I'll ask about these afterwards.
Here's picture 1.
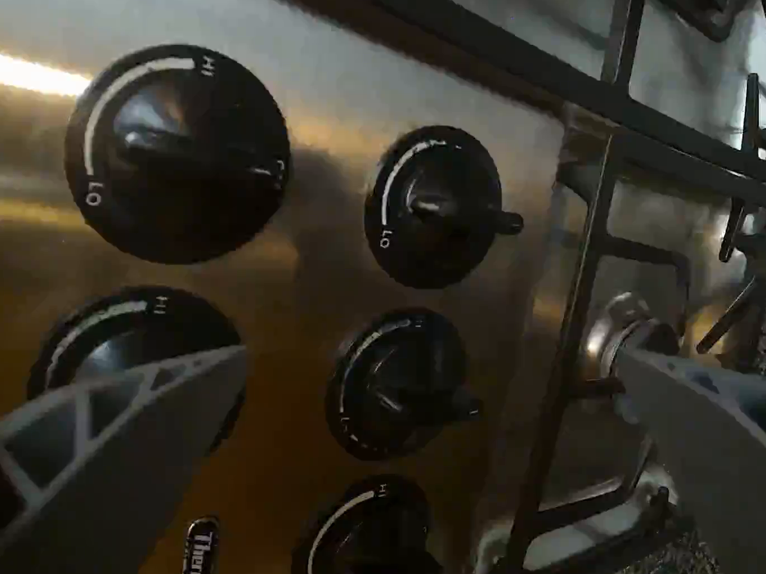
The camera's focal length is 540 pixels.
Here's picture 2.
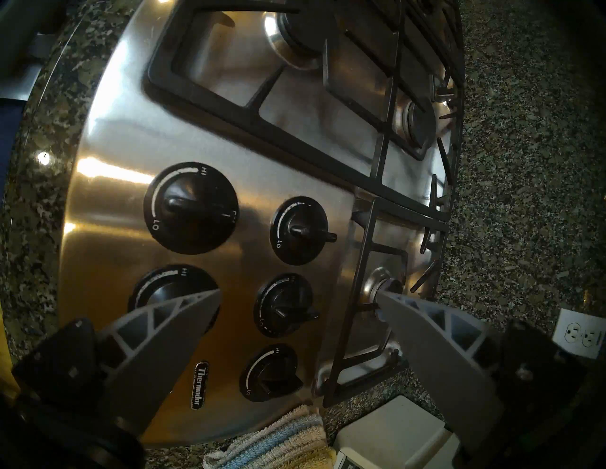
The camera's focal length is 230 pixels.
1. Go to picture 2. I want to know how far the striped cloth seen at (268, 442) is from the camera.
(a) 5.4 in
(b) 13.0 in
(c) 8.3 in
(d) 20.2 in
(c)
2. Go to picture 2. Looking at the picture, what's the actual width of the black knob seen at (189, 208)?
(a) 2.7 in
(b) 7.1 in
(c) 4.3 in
(a)
